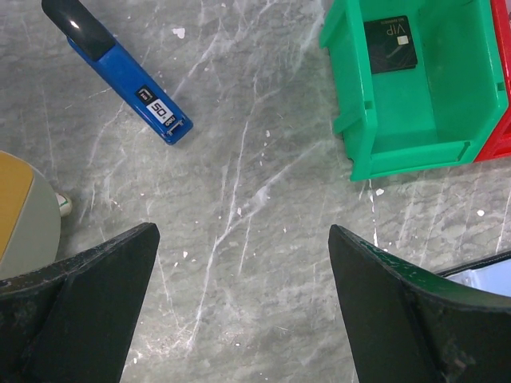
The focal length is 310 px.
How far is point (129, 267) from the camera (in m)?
0.121
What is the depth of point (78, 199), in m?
0.301
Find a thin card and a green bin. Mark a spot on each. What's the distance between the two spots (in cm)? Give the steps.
Thin card: at (391, 47), depth ≈ 32.3 cm
Green bin: at (428, 115), depth ≈ 32.5 cm
Gap across the image ≈ 8.1 cm
Depth gap = 32.5 - 32.3 = 0.2 cm
Straight-line distance = sqrt(gap across the image^2 + depth gap^2) = sqrt(8.1^2 + 0.2^2) = 8.1 cm
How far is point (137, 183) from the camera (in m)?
0.305
